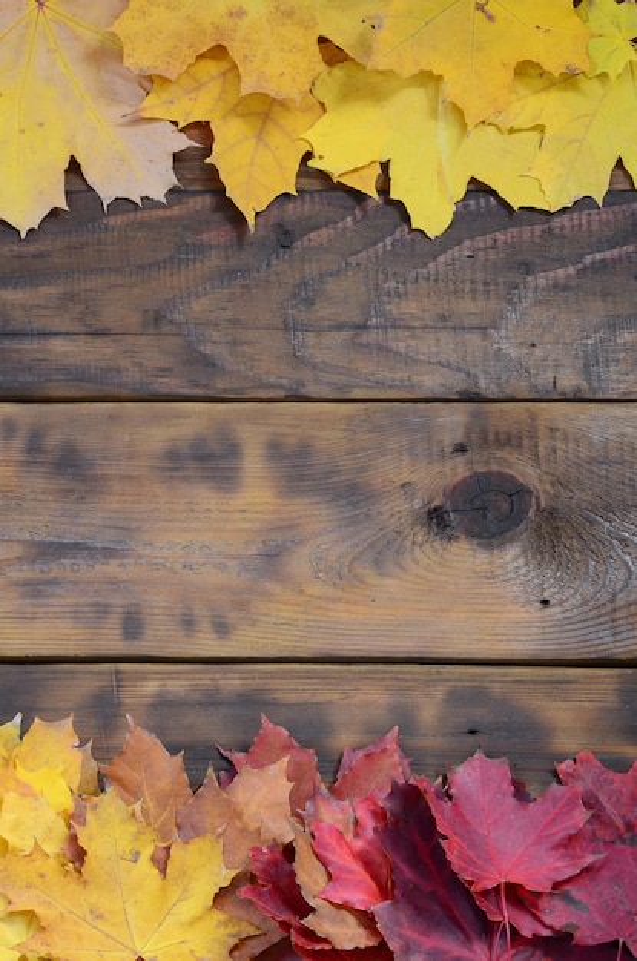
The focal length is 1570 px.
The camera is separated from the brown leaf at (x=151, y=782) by 88 cm.
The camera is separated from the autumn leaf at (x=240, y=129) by 89 cm.
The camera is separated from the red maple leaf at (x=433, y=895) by 81 cm.
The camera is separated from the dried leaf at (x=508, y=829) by 81 cm.
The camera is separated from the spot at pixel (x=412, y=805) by 82 cm.
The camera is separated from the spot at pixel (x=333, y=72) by 89 cm.
